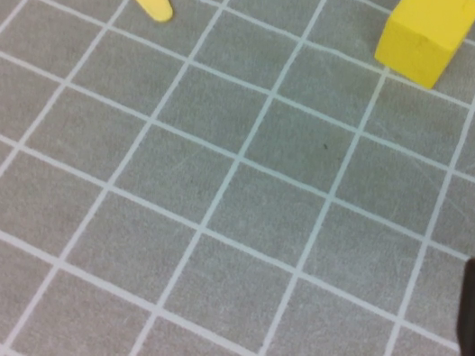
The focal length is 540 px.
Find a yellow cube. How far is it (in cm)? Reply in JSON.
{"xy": [429, 22], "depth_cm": 26.4}
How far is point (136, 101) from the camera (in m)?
0.276
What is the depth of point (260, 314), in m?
0.237
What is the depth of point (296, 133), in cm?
27.3
